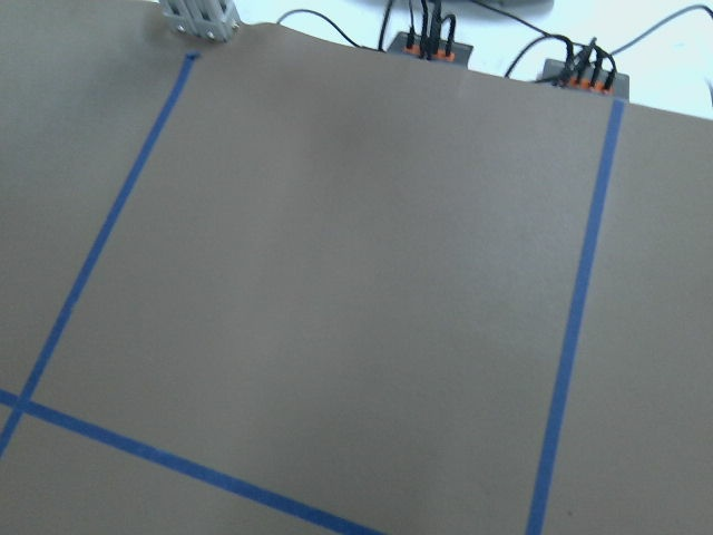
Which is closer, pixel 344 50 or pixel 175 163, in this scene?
pixel 175 163

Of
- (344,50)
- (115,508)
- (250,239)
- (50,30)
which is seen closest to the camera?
(115,508)

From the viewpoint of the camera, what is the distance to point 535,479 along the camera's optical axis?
1.176 ft

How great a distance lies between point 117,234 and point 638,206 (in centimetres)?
44.5

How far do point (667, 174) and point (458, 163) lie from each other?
0.175 meters

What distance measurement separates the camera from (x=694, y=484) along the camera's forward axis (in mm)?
350

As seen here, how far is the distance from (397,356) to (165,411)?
183mm

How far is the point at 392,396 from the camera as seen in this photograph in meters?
0.386

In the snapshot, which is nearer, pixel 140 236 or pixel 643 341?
pixel 643 341

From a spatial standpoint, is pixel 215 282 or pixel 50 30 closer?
pixel 215 282

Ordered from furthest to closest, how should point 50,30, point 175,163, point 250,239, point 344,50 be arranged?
point 50,30
point 344,50
point 175,163
point 250,239

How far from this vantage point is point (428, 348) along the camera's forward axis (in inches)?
15.64

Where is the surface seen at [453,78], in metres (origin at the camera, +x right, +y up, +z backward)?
(0.091, 0.177, -0.486)

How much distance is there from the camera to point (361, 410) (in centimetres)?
38.4

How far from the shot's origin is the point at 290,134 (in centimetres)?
47.7

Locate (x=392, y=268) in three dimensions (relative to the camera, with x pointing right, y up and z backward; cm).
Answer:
(2.9, -0.2, -42.3)

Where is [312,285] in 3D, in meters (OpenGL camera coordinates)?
(-0.037, -0.016, -0.423)

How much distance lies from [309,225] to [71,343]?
0.711ft

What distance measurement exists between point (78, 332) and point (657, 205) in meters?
0.489

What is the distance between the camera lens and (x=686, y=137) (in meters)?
0.445

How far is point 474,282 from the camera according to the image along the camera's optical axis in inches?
16.27

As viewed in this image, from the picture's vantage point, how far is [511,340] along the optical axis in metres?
0.395

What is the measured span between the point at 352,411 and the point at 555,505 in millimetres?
153
